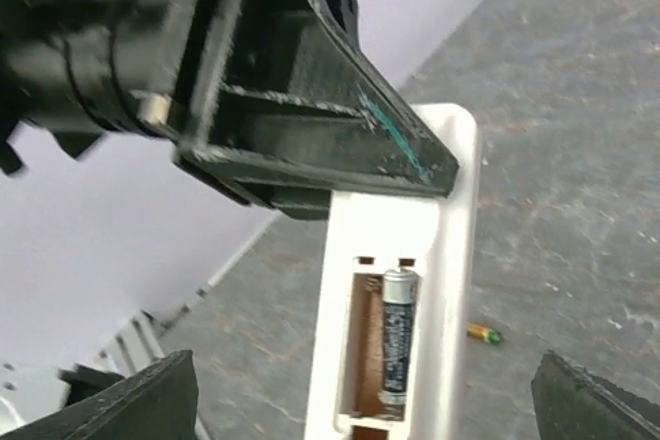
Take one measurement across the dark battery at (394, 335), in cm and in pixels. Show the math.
Actual span ≈ 4.4 cm
Endpoints: (387, 411), (401, 268)
Span in the image = sqrt((401 - 387)^2 + (411 - 268)^2) = 144 px
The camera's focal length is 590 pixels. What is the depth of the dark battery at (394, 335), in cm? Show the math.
Depth = focal length * actual span / span in the image = 590 * 4.4 / 144 = 18.0 cm
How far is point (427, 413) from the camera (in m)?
0.178
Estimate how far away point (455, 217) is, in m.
0.187
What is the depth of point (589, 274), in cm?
43.8
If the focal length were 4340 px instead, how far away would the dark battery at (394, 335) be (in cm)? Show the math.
Depth = focal length * actual span / span in the image = 4340 * 4.4 / 144 = 132.6 cm
